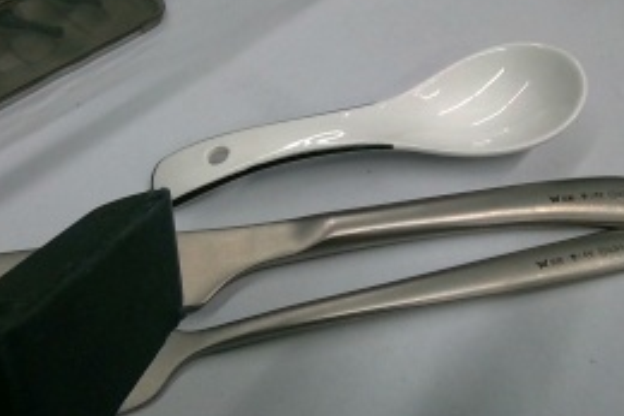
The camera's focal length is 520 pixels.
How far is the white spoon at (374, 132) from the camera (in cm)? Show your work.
Actual span: about 13.4 cm
Edge pixels: (155, 187), (583, 80)
Apparent span = sqrt((583 - 155)^2 + (187 - 80)^2) = 441 px
Distance from the camera = focal length * actual span / apparent span = 520 * 13.4 / 441 = 15.8 cm
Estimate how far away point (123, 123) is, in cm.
16.1
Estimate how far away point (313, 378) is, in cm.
12.3
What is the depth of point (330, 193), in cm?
15.5
